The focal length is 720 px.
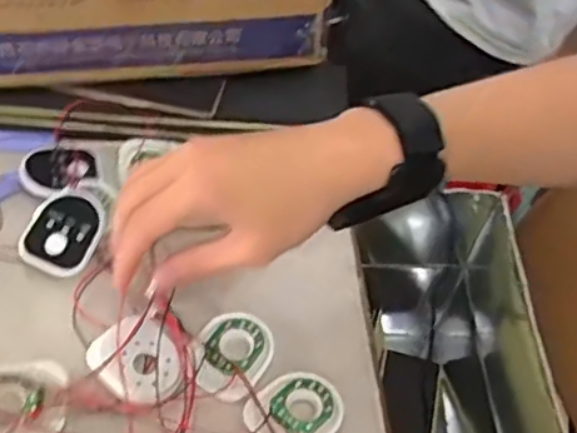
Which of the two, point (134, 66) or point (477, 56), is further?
point (477, 56)

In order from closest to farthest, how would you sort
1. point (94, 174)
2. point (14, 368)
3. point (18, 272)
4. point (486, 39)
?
1. point (14, 368)
2. point (18, 272)
3. point (94, 174)
4. point (486, 39)

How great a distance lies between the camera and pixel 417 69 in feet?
3.30

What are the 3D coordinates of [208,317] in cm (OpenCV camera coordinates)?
(-5.3, 6.6, 47.3)

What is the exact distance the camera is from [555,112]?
1.383 feet

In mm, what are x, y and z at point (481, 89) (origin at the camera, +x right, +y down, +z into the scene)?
(112, -74, 427)

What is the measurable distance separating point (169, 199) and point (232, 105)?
0.673 ft

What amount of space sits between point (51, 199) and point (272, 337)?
0.590ft

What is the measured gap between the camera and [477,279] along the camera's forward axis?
1.12 metres

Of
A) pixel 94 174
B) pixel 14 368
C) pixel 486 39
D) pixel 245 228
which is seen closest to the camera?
pixel 245 228

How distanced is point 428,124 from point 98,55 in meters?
0.26

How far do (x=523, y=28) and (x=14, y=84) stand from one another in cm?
66.6

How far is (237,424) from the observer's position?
435 millimetres

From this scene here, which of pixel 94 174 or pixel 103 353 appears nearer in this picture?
pixel 103 353

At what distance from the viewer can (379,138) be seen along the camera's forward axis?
1.313ft

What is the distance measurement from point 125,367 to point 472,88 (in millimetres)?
267

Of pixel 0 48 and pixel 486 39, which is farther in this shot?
pixel 486 39

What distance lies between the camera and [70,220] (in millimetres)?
483

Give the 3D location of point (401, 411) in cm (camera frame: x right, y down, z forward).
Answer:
(17.5, 30.5, 114.8)

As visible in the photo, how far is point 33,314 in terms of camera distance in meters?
0.46

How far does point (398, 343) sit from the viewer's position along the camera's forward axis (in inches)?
52.10

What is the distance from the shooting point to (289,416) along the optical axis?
0.43 m

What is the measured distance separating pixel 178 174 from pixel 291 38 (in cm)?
21.7
